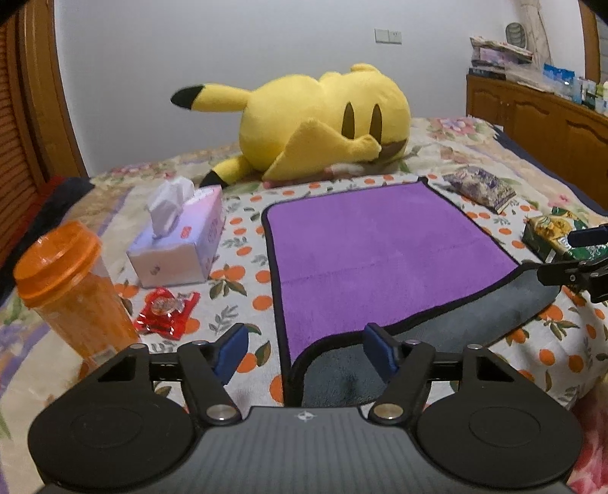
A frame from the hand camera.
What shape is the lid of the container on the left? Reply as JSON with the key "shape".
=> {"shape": "round"}
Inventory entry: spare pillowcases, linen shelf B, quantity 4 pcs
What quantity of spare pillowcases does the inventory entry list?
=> The entry lists 4 pcs of spare pillowcases.
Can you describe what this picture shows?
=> A black gripper with blue fingertips faces a bed with a fruit-patterned cloth, on which a purple and grey mat, a tissue box, an orange-lidded container, some wrapped packets and a large yellow plush toy are laid out.
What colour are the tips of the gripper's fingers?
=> The gripper's fingertips are blue.
Say whether the red crinkled wrapper at (167, 312) sits closer to the lens than the translucent orange lidded cup at (72, 289) does. Return JSON.
=> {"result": false}
